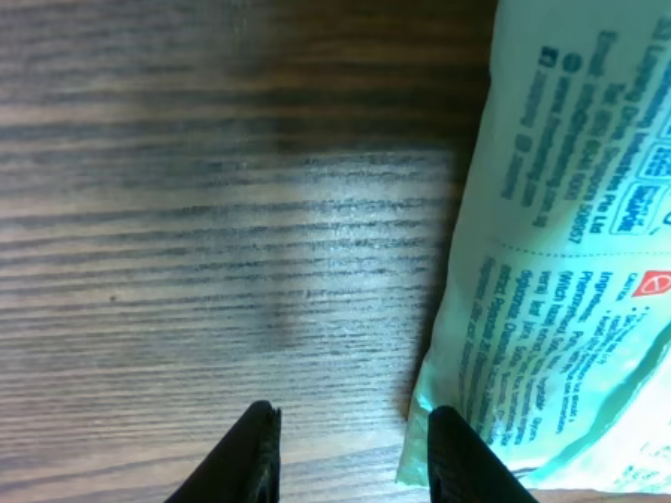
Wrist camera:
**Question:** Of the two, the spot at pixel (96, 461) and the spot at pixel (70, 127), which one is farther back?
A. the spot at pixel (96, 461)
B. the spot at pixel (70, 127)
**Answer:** A.

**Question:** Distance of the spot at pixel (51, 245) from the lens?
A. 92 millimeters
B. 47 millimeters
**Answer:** A.

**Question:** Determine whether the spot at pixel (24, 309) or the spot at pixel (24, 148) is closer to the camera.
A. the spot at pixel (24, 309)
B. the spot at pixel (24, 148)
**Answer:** B.

